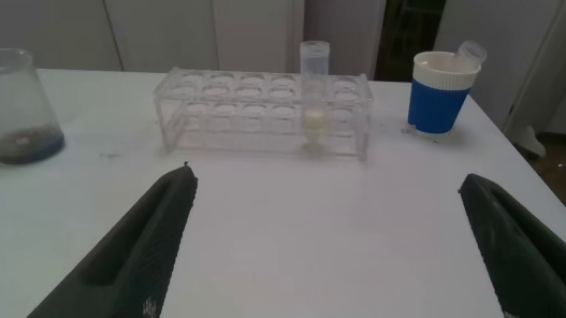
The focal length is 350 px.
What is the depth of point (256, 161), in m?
0.403
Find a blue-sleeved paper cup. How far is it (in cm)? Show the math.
Pixel: (441, 84)
Edge pixels: (438, 134), (449, 53)
Span in pixels = √((449 - 438)² + (134 - 53)²) = 82 px
Physical span ≈ 10.3 cm
Depth = focal length × physical span / span in pixels = 350 × 10.3 / 82 = 44.0 cm
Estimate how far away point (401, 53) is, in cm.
285.1
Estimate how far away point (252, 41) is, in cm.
115.9
